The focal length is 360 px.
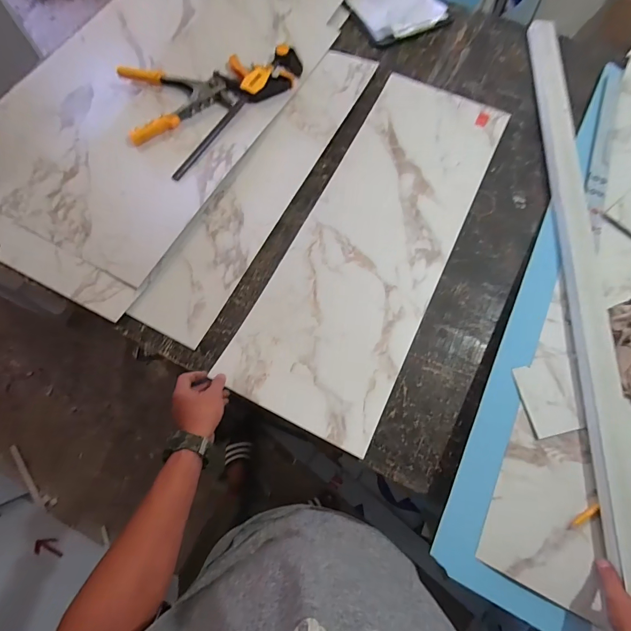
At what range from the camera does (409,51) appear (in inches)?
38.47

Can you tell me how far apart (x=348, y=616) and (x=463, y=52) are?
48.79 inches

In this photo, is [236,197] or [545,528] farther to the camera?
[236,197]

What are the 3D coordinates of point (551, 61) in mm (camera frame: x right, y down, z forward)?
(593, -637, 949)

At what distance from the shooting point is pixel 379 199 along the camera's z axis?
0.806 meters

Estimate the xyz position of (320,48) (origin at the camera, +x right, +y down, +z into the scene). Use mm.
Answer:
(10, -690, 963)

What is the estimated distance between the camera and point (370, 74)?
36.55 inches

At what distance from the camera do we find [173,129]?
0.852 meters

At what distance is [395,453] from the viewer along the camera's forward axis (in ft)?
1.968

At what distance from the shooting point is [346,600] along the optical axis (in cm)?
32.7

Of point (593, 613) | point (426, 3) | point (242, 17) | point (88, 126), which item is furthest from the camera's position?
point (426, 3)

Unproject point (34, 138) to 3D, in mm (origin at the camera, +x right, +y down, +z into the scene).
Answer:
(-658, -411, 839)

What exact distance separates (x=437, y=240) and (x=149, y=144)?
0.678 meters

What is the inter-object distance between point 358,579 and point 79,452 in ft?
4.750

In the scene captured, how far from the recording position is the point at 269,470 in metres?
1.352

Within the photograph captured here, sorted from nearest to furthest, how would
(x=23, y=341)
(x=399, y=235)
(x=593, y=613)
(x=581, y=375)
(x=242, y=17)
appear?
(x=593, y=613) < (x=581, y=375) < (x=399, y=235) < (x=242, y=17) < (x=23, y=341)

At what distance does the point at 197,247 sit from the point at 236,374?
28.8cm

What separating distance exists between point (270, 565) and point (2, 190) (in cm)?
94.0

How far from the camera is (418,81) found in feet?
3.061

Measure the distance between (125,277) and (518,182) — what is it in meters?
0.873

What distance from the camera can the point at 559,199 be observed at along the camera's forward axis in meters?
0.792

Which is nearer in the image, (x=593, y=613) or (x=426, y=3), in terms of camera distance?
(x=593, y=613)

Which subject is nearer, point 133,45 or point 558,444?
point 558,444
